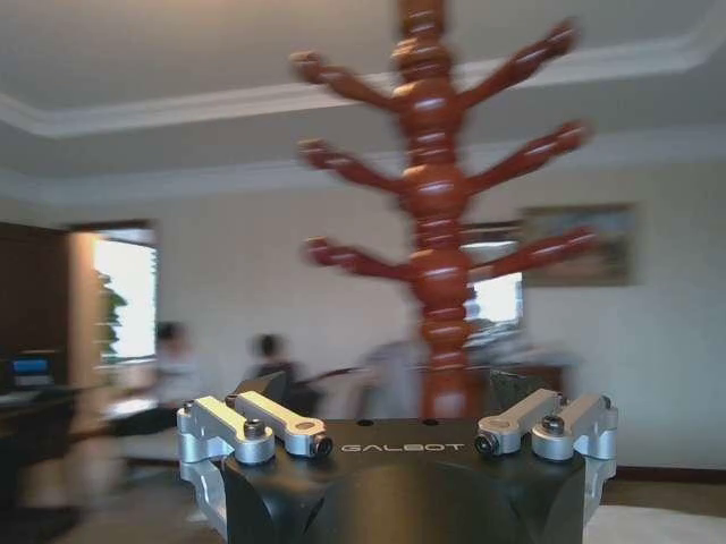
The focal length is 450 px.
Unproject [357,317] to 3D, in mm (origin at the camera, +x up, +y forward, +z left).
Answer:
(-329, 3600, 66)

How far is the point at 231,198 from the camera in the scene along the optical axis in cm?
383.3

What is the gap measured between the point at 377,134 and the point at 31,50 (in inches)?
78.50

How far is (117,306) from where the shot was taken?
4.175 metres

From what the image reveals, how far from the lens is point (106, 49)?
224.8 cm

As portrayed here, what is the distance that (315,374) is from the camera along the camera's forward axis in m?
3.635

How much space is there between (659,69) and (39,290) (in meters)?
4.794

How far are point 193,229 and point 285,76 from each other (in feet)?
6.048

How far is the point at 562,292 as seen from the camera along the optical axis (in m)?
3.346

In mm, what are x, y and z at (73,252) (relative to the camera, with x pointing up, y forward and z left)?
(231, 4144, 2743)

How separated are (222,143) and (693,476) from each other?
4096mm

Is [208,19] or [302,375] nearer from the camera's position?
[208,19]

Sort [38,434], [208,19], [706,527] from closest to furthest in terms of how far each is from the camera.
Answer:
1. [706,527]
2. [208,19]
3. [38,434]

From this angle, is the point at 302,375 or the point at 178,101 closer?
the point at 178,101

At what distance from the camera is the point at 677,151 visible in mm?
3244

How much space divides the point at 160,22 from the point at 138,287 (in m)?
2.574

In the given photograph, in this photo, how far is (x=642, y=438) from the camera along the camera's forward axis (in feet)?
10.490

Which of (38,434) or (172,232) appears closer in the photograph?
(38,434)

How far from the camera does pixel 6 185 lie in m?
3.814

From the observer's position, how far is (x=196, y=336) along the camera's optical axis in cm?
384.4

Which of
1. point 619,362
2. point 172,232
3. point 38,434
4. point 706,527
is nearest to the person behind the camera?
point 706,527

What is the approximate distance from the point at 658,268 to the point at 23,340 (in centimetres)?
504.0

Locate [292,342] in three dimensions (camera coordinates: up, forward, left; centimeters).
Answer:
(-54.4, 368.6, 61.0)
